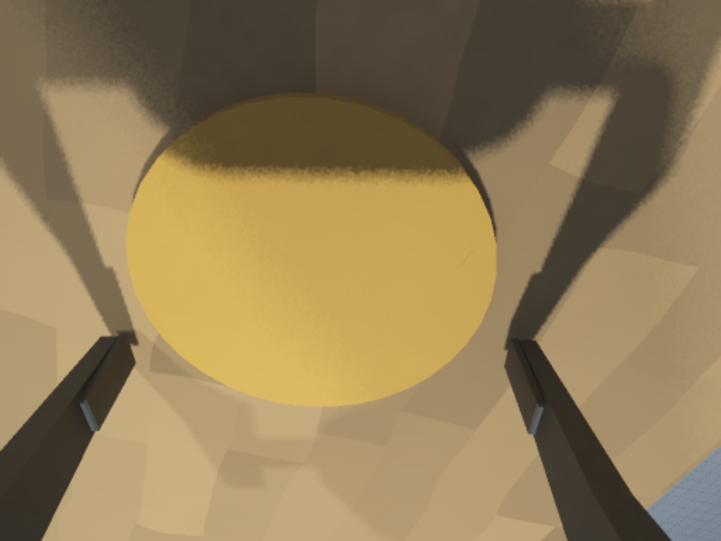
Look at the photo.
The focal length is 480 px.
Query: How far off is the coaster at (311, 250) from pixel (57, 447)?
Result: 7.0 cm
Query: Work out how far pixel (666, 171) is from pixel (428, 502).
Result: 14.1 cm
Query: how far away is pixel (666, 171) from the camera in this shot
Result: 11.1 cm
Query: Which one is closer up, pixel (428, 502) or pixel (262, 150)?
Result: pixel (262, 150)
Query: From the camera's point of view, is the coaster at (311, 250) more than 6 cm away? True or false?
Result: true
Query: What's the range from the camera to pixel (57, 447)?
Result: 10.5 cm
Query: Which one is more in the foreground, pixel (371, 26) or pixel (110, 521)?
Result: pixel (371, 26)
